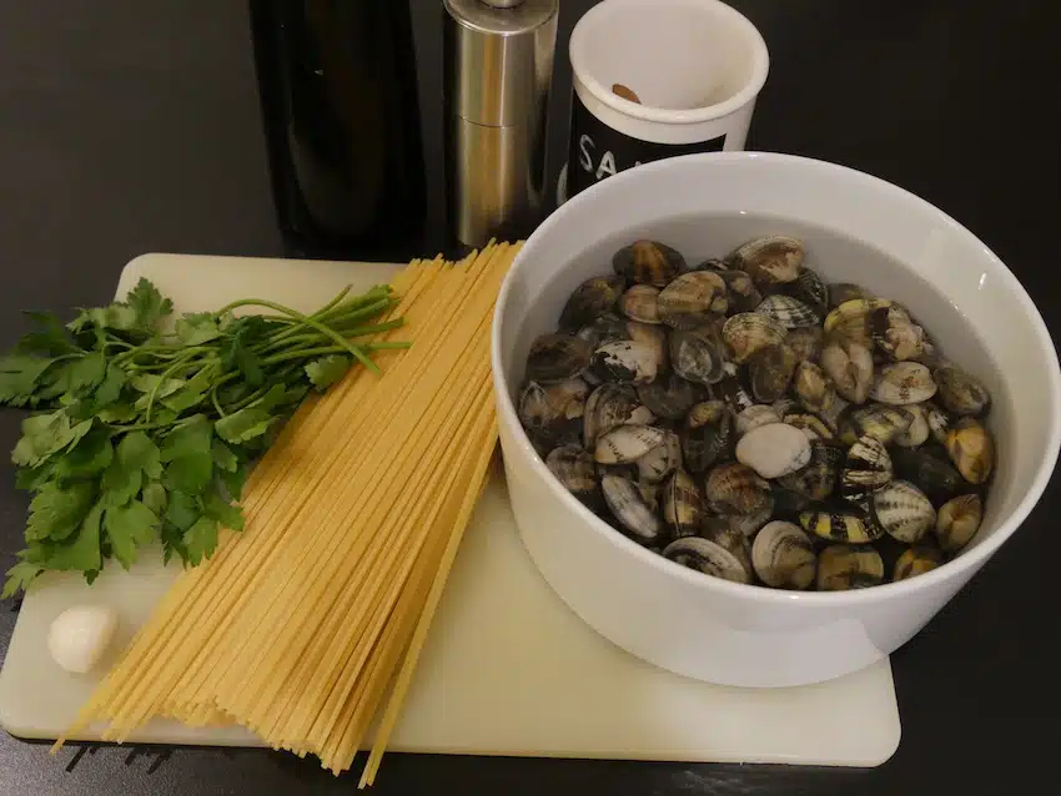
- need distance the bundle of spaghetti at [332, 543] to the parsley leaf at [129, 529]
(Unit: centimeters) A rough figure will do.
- 8 centimeters.
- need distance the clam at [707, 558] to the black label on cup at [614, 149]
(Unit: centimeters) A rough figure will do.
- 21 centimeters.
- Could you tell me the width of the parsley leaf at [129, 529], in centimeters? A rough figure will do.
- 3 centimeters.
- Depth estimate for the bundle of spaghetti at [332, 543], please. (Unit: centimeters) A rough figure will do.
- 63 centimeters.
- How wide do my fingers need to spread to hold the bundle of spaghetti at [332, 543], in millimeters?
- 93 millimeters.
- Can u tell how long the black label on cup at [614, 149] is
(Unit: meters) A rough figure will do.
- 0.07 meters.
